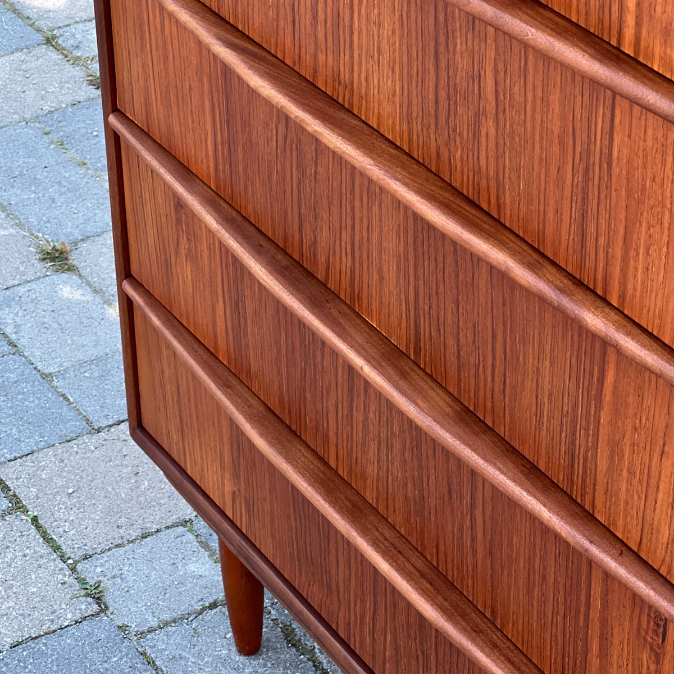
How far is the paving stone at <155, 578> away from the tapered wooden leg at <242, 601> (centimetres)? ~20.4 centimetres.
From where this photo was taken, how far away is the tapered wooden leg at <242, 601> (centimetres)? ~193.3 centimetres.
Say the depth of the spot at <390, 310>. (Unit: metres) ~1.416 metres.
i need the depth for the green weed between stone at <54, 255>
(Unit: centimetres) ~263.3 centimetres.
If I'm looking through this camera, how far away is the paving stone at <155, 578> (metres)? ~2.100 metres.
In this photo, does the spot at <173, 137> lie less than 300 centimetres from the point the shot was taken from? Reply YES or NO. YES.
